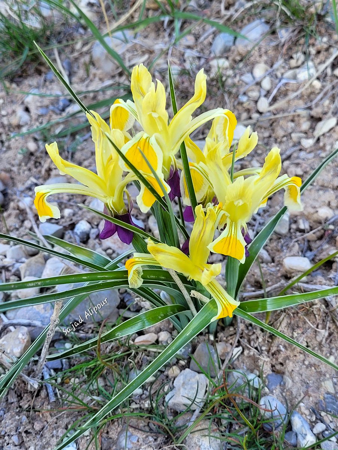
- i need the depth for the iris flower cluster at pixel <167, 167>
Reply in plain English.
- The depth is 34.2 centimetres.
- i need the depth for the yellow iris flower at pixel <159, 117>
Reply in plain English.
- The depth is 32.8 centimetres.
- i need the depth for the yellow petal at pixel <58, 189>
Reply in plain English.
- The depth is 34.0 centimetres.
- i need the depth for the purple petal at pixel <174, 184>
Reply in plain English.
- The depth is 34.9 centimetres.
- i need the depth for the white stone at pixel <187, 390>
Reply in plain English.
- The depth is 37.7 centimetres.
